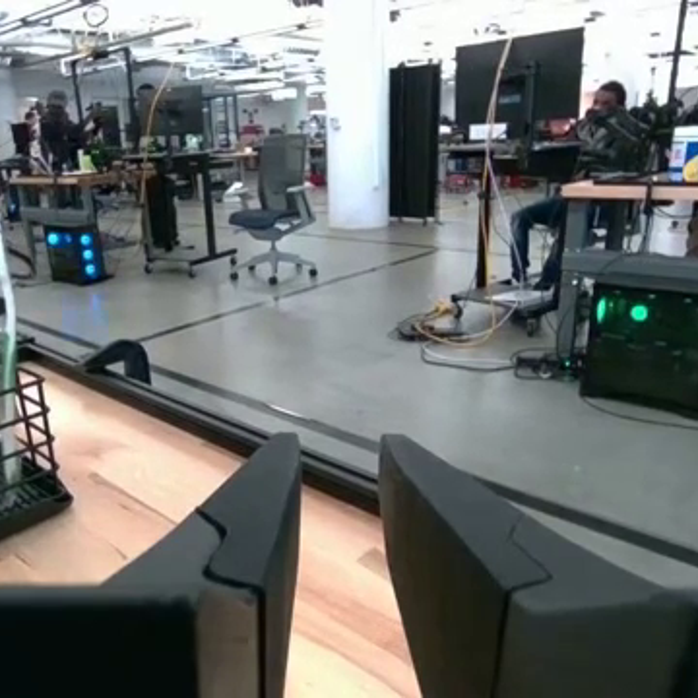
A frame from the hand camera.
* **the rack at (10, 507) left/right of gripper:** left
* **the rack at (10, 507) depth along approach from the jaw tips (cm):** 27.1
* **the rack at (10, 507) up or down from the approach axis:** down
